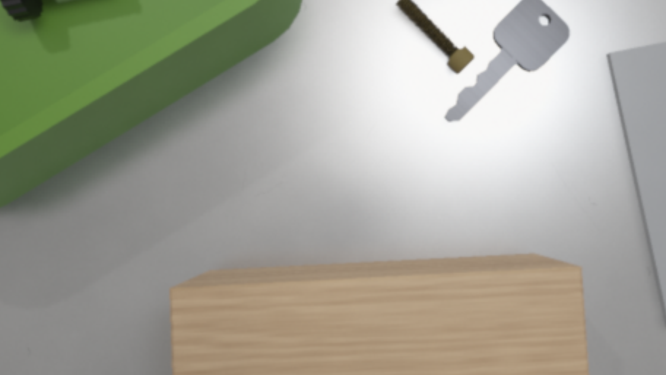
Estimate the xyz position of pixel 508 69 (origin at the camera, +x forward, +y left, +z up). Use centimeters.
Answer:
(22.0, -6.1, 4.1)

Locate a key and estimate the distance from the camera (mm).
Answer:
[516,48], 219 mm

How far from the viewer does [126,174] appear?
0.746 ft

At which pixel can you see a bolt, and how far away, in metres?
[435,35], 0.217 metres

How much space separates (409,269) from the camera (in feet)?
0.626

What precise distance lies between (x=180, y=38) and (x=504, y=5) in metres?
0.112

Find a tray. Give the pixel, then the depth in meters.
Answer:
[75,34], 0.226 meters

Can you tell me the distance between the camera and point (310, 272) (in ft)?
0.651

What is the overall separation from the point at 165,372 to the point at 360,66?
0.123 meters

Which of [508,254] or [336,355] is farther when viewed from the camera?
[508,254]

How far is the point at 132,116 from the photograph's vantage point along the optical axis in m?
0.215

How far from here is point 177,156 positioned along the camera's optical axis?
0.744 ft

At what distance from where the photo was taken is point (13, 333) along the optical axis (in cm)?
22.7

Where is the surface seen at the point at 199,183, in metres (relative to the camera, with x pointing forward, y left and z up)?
(0.226, 0.046, 0.002)

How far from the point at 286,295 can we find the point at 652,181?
0.132m

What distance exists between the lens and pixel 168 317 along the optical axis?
0.226 meters

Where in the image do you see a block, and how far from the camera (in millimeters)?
(383,346), 173 millimeters

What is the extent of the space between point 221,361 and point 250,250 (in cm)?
5.6

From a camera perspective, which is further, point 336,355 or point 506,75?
point 506,75

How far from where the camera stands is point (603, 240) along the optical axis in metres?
0.220
